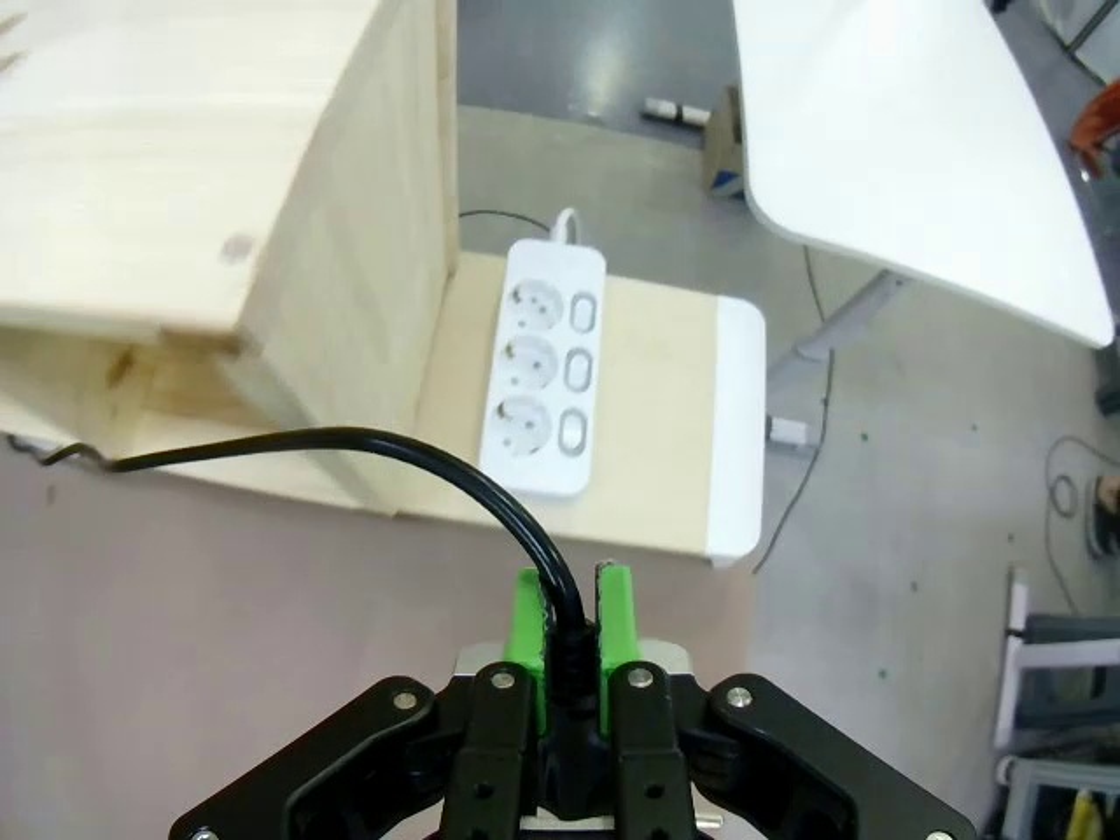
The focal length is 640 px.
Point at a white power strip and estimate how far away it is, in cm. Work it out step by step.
Position in the image: (538, 427)
Edge pixels: (492, 363), (598, 372)
Size in the image = sqrt((598 - 492)**2 + (372 - 363)**2) = 106 px
Real size ~ 6.9 cm
Distance from the camera = focal length * real size / size in the image = 640 * 6.9 / 106 = 41.7 cm
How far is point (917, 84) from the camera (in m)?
0.71
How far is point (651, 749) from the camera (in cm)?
8.6
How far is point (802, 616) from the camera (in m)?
1.35
